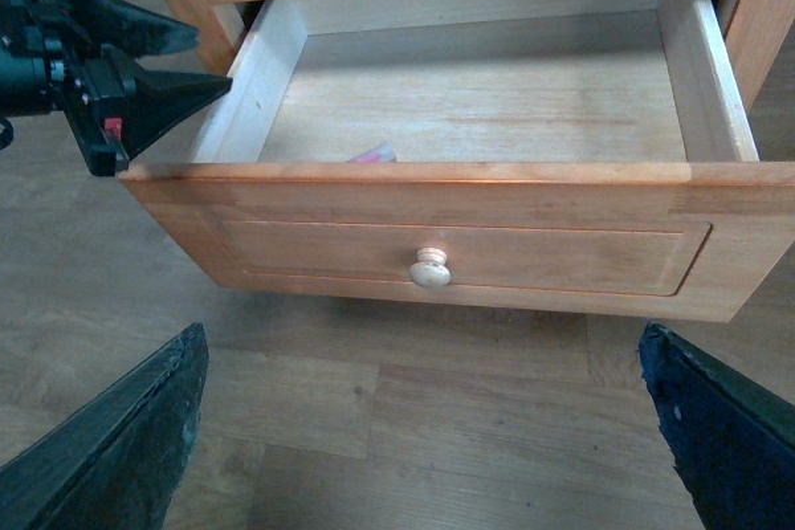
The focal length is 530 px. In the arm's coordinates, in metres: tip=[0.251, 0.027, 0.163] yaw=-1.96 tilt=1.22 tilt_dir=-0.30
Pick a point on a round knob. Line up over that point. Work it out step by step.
Round knob: pixel (429, 269)
Where the gripper would land: below the picture
Offset right in the picture: about -0.014 m
Offset up in the picture: about 0.132 m
Picture right, in the arm's axes = (cos(yaw), sin(yaw)) = (cos(-1.96), sin(-1.96)) = (-0.379, -0.925)
Picture up, in the arm's axes = (-sin(yaw), cos(yaw)) = (0.925, -0.379)
Move = offset right * picture right + offset up * picture up = -0.014 * (-0.379, -0.925) + 0.132 * (0.925, -0.379) = (0.127, -0.037) m
New position = tip + move = (0.251, 0.027) + (0.127, -0.037) = (0.378, -0.010) m
Length of the move = sqrt(0.127^2 + (-0.037)^2) = 0.132 m
Lined up already (within 0.02 m)? 0.132 >= 0.02, so no
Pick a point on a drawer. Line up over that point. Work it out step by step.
Drawer: pixel (345, 247)
Where the gripper would land: below the picture
Offset right in the picture: about -0.068 m
Offset up in the picture: about 0.158 m
Picture right, in the arm's axes = (cos(yaw), sin(yaw)) = (cos(-1.96), sin(-1.96)) = (-0.379, -0.925)
Picture up, in the arm's axes = (-sin(yaw), cos(yaw)) = (0.925, -0.379)
Move = offset right * picture right + offset up * picture up = -0.068 * (-0.379, -0.925) + 0.158 * (0.925, -0.379) = (0.172, 0.003) m
New position = tip + move = (0.251, 0.027) + (0.172, 0.003) = (0.423, 0.030) m
Length of the move = sqrt(0.172^2 + 0.003^2) = 0.172 m
Lined up already (within 0.02 m)? 0.172 >= 0.02, so no
